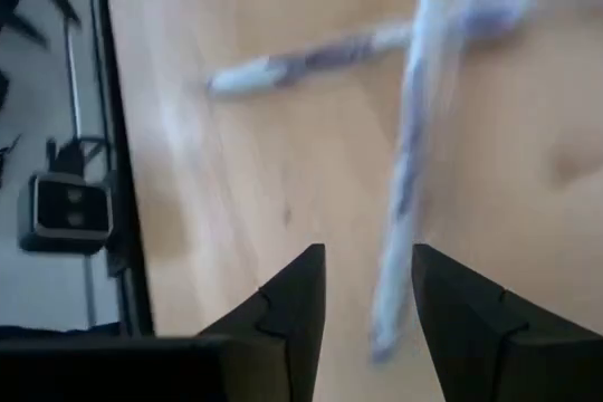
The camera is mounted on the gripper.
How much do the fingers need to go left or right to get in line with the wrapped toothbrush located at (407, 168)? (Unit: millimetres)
right by 17 millimetres
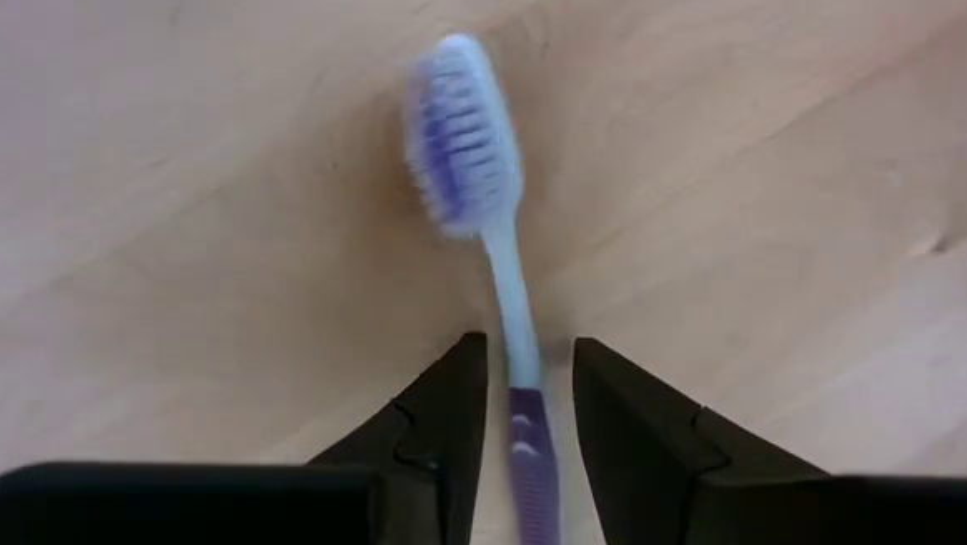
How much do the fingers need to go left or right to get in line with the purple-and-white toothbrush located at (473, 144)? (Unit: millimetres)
left by 11 millimetres
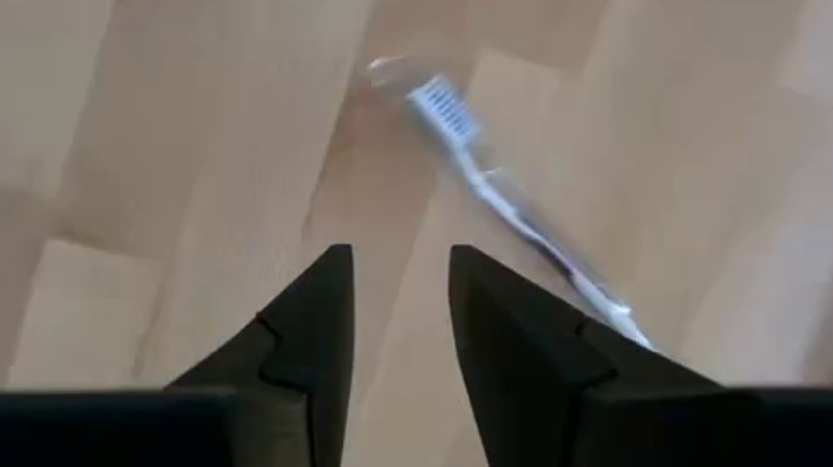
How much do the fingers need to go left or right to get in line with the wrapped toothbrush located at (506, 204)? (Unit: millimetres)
right by 53 millimetres
